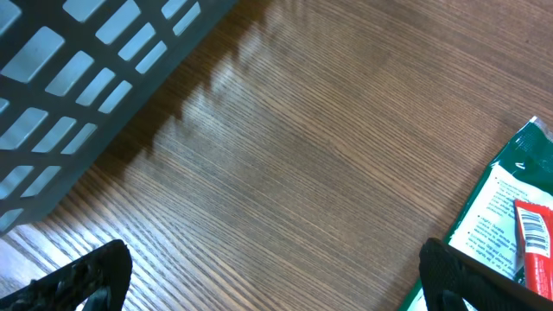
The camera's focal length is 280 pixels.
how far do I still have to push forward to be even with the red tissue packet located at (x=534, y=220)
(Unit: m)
0.086m
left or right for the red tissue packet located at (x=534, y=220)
right
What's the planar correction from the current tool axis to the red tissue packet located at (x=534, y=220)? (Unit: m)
right: 0.182m and down: 0.055m
